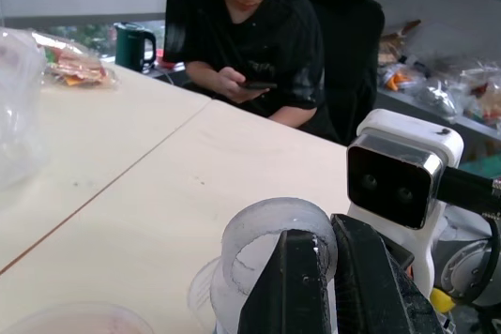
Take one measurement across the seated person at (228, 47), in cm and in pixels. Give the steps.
Real span ≈ 42.9 cm
Edge pixels: (165, 45), (323, 52)
Span in the image = √((323 − 165)² + (52 − 45)²) = 158 px
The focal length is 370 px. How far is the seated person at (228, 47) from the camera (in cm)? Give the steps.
Distance from the camera = focal length × real span / span in the image = 370 × 42.9 / 158 = 100.5 cm
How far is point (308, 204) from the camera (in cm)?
10.2
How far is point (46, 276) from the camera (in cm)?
29.4
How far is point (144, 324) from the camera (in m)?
0.197
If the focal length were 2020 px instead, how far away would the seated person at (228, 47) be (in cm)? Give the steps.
Distance from the camera = focal length × real span / span in the image = 2020 × 42.9 / 158 = 548.5 cm
